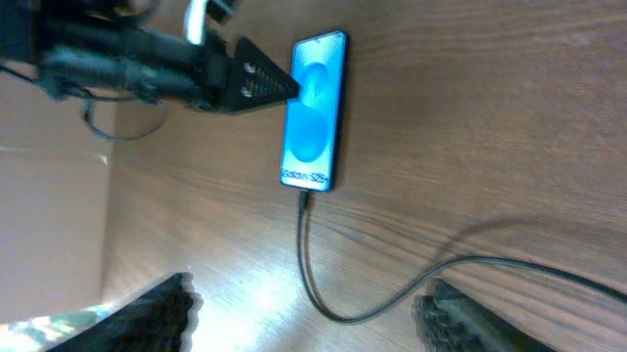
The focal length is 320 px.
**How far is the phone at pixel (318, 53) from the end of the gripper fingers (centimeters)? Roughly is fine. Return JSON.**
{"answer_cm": 28}

